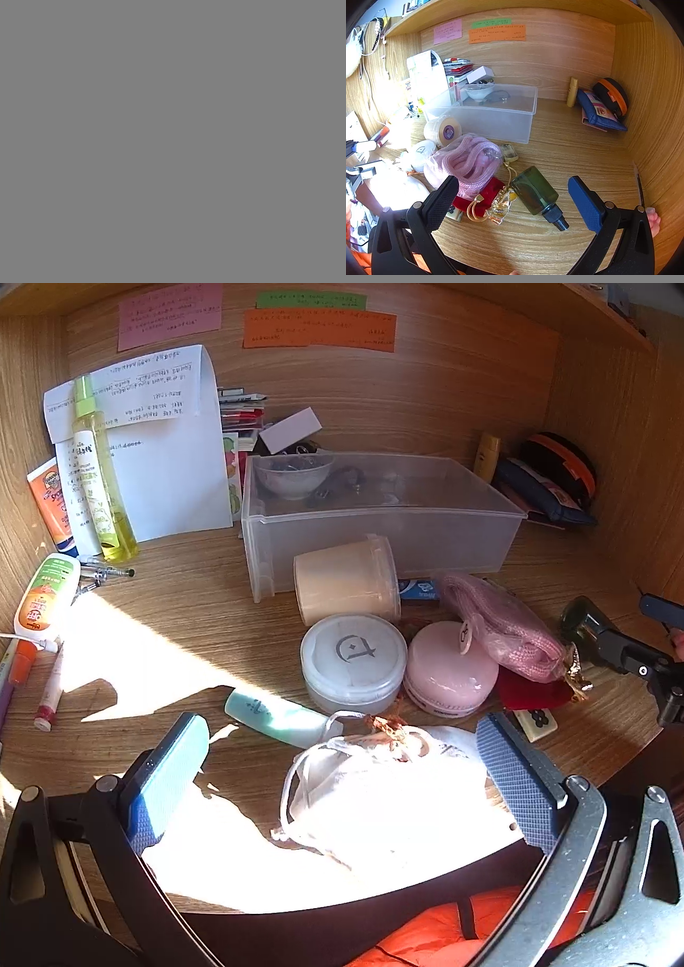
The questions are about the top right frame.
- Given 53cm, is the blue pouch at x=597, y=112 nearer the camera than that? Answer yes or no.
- Yes.
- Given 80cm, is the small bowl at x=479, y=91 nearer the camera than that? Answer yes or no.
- Yes.
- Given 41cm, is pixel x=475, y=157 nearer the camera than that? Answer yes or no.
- Yes.
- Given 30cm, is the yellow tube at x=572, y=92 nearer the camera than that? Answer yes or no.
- No.
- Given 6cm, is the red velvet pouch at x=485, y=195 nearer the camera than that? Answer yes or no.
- No.
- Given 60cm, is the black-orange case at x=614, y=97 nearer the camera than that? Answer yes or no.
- Yes.
